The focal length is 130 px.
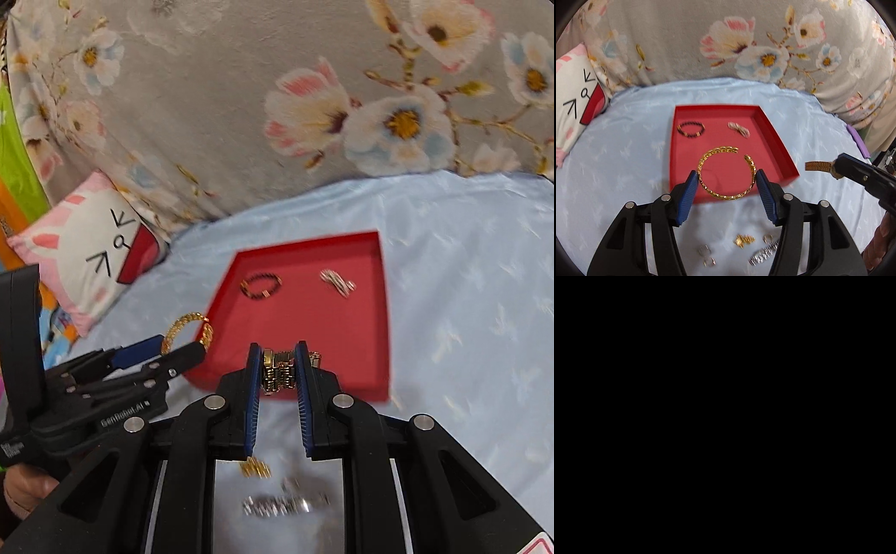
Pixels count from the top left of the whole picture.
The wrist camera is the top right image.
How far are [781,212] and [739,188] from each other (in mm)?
192

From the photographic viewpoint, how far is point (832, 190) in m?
0.26

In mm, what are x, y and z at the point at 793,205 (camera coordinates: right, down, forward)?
(41, 41, 64)

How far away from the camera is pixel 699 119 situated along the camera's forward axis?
363mm

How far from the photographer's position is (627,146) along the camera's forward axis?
26.0cm

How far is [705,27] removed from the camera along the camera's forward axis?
0.978 ft

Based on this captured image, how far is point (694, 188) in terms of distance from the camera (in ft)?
0.34

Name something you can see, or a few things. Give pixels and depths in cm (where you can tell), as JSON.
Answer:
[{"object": "blue bedsheet", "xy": [620, 170], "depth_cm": 21.5}, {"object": "beaded bracelet", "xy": [691, 129]}, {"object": "red tray", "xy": [777, 148], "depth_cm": 30.0}, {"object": "gold bangle", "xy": [727, 173]}]

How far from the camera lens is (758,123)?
15.14 inches

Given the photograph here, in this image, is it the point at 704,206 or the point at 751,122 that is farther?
the point at 751,122

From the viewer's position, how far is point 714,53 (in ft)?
1.28

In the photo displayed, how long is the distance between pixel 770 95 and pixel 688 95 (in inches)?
12.22

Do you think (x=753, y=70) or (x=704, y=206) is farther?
(x=753, y=70)

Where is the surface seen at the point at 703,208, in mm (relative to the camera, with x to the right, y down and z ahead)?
(-40, 126, 208)

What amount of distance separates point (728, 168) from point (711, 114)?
0.17 metres

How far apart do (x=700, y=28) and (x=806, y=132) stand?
1.635ft

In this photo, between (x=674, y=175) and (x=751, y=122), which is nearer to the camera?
(x=674, y=175)

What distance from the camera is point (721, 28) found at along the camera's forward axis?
0.31 meters
